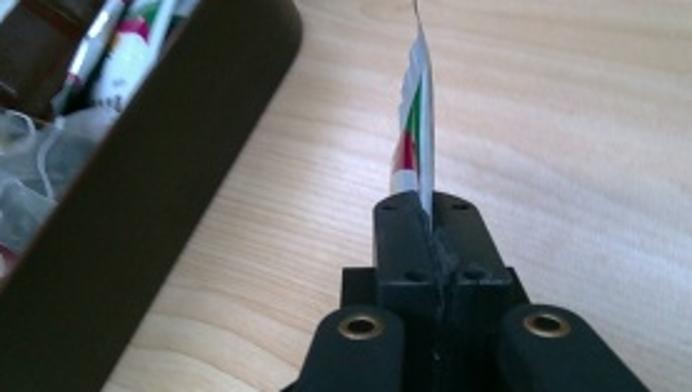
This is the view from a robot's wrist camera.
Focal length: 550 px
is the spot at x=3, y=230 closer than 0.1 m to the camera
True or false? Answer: false
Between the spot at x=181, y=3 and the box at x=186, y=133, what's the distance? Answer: 0.061 m
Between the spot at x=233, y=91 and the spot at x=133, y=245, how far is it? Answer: 0.077 m
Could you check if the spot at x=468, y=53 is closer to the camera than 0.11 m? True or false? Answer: false
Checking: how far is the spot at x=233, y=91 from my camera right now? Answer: 0.238 m
